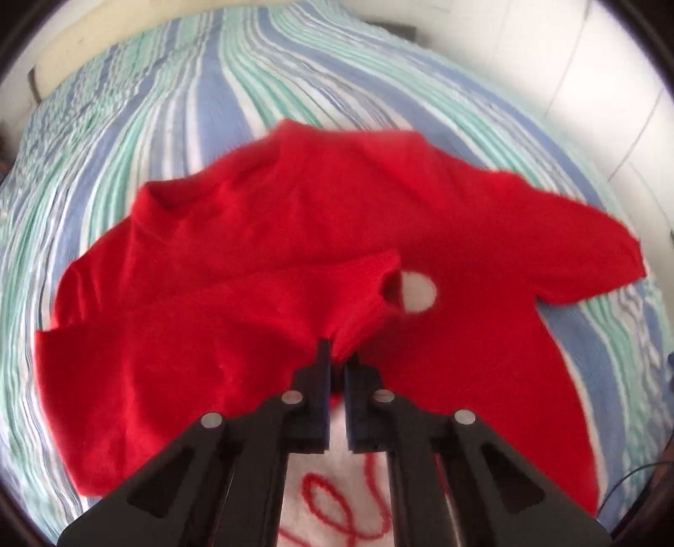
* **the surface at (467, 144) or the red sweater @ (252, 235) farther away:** The surface at (467, 144).
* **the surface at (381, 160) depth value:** 7.4 inches.
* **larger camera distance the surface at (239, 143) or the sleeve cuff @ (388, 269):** The surface at (239, 143).
